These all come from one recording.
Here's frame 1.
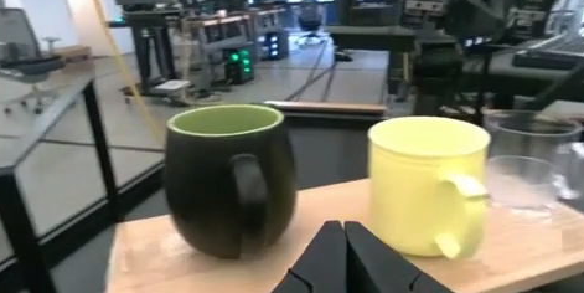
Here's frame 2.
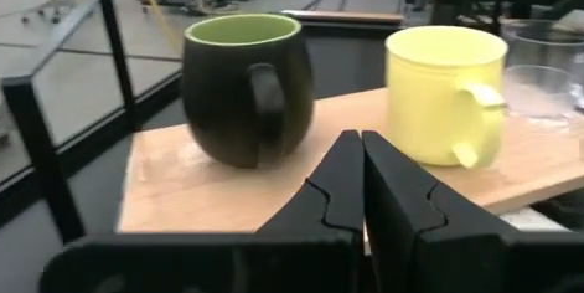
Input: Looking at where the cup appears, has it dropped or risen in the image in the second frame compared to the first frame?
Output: risen
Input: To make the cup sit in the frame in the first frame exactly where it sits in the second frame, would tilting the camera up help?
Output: no
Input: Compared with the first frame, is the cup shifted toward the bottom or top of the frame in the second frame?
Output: top
